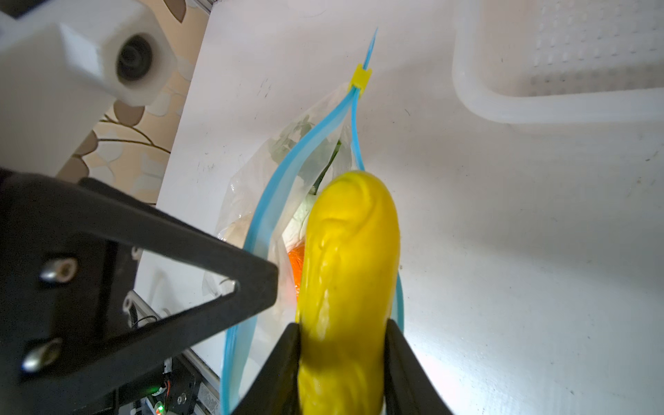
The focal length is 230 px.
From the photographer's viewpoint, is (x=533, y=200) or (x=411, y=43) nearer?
(x=533, y=200)

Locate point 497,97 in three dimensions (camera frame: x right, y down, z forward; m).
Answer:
(0.086, -0.053, 0.128)

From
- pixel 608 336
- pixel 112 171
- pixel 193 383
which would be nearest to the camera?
pixel 608 336

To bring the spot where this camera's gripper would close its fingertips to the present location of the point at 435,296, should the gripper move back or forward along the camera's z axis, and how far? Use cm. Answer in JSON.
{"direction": "forward", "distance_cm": 12.4}

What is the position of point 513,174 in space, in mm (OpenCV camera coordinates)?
(152, -22, 205)

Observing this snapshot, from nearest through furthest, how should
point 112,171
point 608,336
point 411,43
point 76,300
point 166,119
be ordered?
point 76,300 < point 608,336 < point 411,43 < point 112,171 < point 166,119

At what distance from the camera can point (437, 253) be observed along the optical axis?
0.224 metres

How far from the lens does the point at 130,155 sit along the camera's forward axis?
573mm

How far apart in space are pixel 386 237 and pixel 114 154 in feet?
2.414

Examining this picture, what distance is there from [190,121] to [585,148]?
679 millimetres

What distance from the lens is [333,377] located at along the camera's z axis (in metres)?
0.072

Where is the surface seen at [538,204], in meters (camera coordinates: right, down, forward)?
(0.164, 0.003, 0.192)

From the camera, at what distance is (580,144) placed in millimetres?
185

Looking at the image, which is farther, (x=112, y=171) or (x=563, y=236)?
(x=112, y=171)

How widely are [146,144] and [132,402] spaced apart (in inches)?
20.52

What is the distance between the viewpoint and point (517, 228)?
0.643ft

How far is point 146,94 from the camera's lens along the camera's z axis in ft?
0.334

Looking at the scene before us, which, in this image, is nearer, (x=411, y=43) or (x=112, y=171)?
(x=411, y=43)

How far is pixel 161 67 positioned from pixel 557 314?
287mm

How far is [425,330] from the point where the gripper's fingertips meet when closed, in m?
0.160

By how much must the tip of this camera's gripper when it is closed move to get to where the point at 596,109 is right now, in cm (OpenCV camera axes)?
(11.7, -9.0, 1.1)

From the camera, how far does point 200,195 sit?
470 mm

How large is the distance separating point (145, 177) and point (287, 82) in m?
0.487

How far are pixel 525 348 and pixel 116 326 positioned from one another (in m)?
0.254

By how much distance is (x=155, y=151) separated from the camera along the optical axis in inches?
24.13

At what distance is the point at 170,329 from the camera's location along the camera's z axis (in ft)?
0.253

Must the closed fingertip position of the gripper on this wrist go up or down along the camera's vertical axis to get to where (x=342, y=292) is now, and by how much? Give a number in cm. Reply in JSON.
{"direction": "up", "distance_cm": 2.3}
